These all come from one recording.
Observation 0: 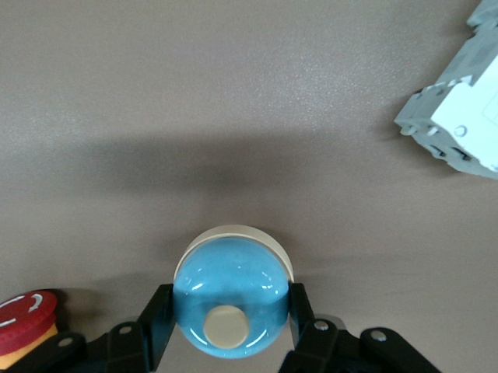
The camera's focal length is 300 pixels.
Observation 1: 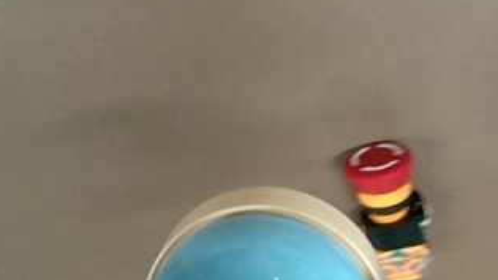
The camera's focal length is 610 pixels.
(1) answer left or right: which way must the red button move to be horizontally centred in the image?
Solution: left
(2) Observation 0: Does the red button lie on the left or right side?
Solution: left
